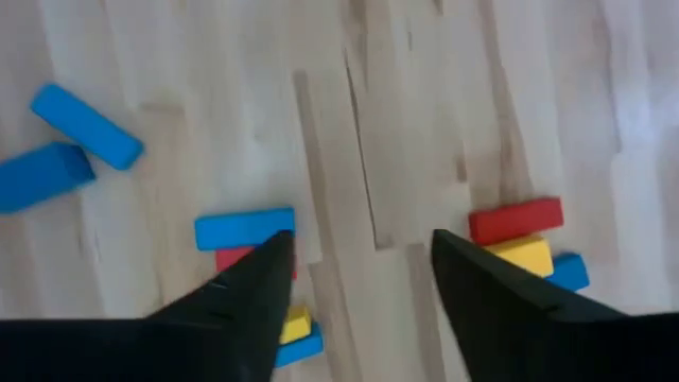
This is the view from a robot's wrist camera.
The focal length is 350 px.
Can you tell me if the red block @ (505, 223) is right or left of the yellow block @ (298, 319) in this shot?
right
Looking at this image, would you say the blue rectangular block @ (239, 229) sits more than 70 mm from the gripper's fingertips in a direct line?
Yes
in the photo, does the yellow block @ (298, 319) have to go down or up to get to the red block @ (505, 223)?
up
